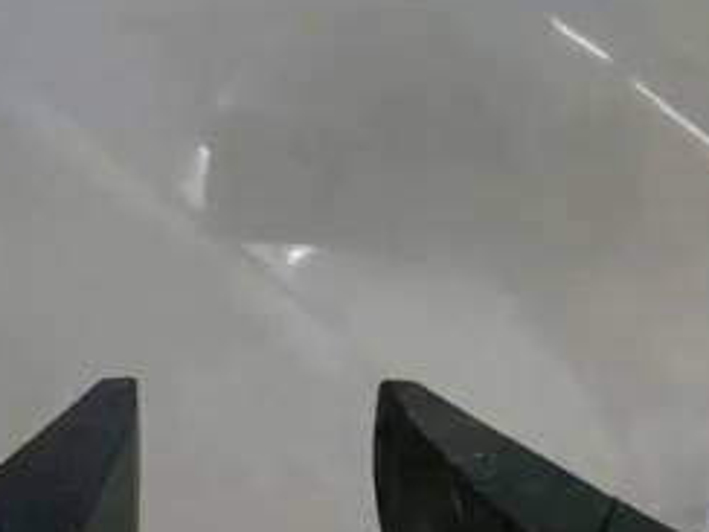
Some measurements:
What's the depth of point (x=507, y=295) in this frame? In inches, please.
Estimated at 8.9 in.
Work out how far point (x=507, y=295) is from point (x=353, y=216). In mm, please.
39 mm or so.
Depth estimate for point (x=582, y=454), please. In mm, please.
233 mm, roughly.
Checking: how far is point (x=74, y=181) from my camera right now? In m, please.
Maybe 0.224 m.
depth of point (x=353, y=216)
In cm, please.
Point (x=353, y=216) sits about 22.3 cm away.
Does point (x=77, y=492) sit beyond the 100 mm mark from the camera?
no
